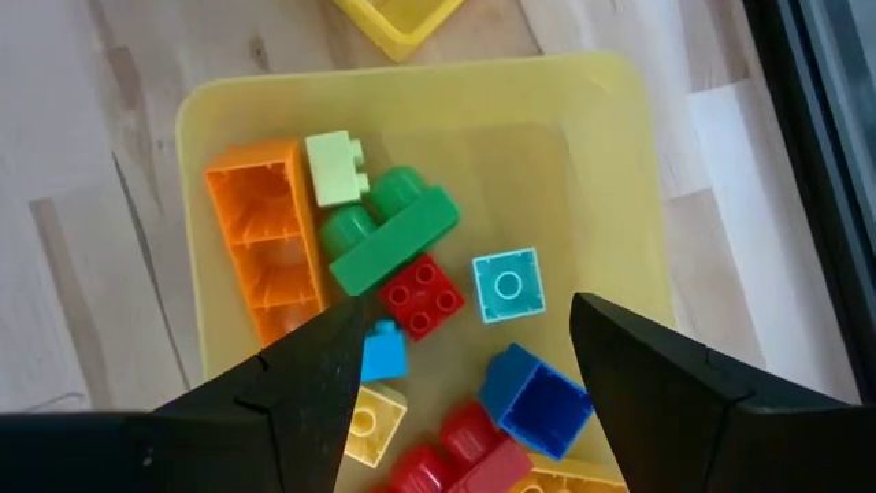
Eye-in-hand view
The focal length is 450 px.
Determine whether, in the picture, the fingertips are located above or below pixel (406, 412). Above.
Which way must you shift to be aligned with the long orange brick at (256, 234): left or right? Left.
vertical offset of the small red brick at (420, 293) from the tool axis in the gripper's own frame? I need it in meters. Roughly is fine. 0.04 m down.
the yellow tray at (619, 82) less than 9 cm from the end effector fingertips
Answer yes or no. No.
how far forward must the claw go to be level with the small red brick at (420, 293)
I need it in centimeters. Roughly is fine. ~10 cm.
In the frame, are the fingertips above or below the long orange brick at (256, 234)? Below.
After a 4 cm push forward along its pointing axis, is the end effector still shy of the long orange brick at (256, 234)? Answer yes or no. Yes.
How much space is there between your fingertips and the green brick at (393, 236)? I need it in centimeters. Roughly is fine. ~10 cm.
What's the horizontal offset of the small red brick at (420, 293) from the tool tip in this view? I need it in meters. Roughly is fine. 0.02 m left.
